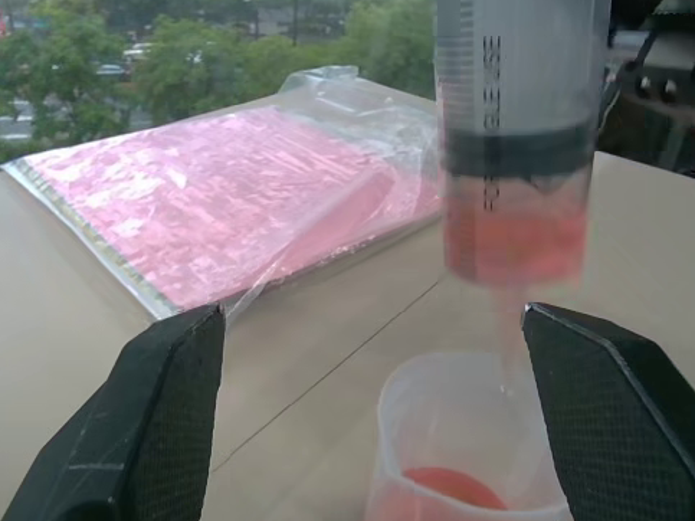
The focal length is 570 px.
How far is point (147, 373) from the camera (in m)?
0.07
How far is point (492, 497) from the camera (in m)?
0.22
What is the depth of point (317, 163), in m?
0.50
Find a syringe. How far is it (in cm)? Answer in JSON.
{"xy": [521, 22], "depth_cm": 12.6}
